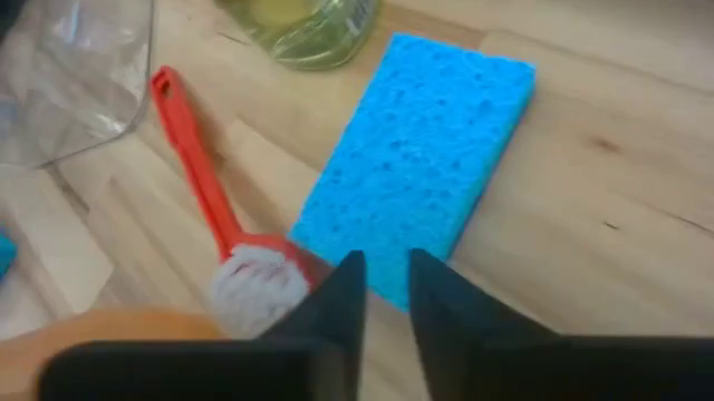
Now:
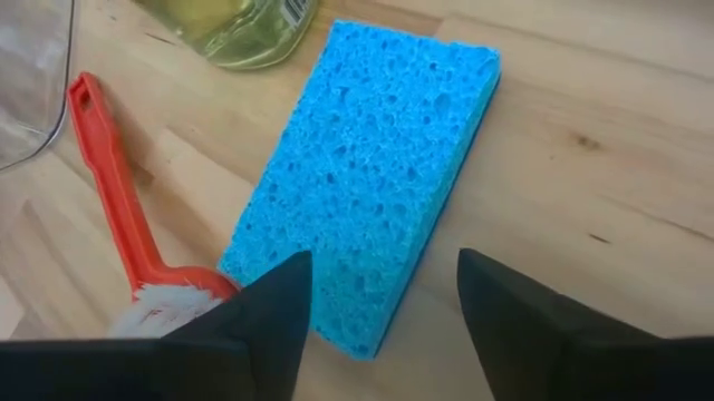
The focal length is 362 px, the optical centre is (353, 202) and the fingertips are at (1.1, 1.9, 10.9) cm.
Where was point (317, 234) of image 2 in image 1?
[374, 212]
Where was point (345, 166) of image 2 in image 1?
[399, 157]
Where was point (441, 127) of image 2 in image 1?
[482, 128]
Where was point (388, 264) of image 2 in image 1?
[434, 238]
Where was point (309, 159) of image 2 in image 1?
[369, 150]
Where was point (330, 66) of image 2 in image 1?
[389, 72]
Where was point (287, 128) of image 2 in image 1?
[350, 123]
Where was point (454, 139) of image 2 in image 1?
[493, 139]
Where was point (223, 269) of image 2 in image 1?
[293, 237]
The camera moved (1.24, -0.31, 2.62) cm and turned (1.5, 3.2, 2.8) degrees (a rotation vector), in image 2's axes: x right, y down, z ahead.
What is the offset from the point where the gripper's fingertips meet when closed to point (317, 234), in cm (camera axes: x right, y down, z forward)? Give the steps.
Match in image 1: (374, 212)
Lens distortion: small
Without the rotation = (374, 212) rotated by (-1.5, -3.2, -2.8) degrees = (354, 221)
Parallax in x = 354 - 317 = 37 px
Pixels from centre = 354 - 353 = 1 px
Depth = (focal length · move right - pixels from centre · move ahead) / parallax = (362 · 1.24 - 1 · 2.62) / 37 = (448.88 - 2.62) / 37 = 446.26 / 37 = 12.1 cm
Right of the camera = (x - centre x) · depth / focal length = (317 - 353) · 12.1 / 362 = -1.2 cm
Down from the camera = (y - centre y) · depth / focal length = (234 - 202) · 12.1 / 362 = 1.1 cm
From the fingertips = (right, down, depth) - fingertips = (-1.2, 1.1, 12.1) - (1.1, 1.9, 10.9) = (-2.3, -0.8, 1.2) cm
If I closed now, would that point be between the fingertips? maybe
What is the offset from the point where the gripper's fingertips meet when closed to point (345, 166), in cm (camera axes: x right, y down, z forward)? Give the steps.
Match in image 1: (399, 157)
Lens distortion: small
Without the rotation = (399, 157) rotated by (-1.5, -3.2, -2.8) degrees = (376, 165)
Parallax in x = 376 - 345 = 31 px
Pixels from centre = 376 - 353 = 23 px
Depth = (focal length · move right - pixels from centre · move ahead) / parallax = (362 · 1.24 - 23 · 2.62) / 31 = (448.88 - 60.26) / 31 = 388.62 / 31 = 12.5 cm
Right of the camera = (x - centre x) · depth / focal length = (345 - 353) · 12.5 / 362 = -0.3 cm
Down from the camera = (y - centre y) · depth / focal length = (166 - 202) · 12.5 / 362 = -1.2 cm
From the fingertips = (right, down, depth) - fingertips = (-0.3, -1.2, 12.5) - (1.1, 1.9, 10.9) = (-1.4, -3.1, 1.6) cm
If I closed now, would that point be between the fingertips? no
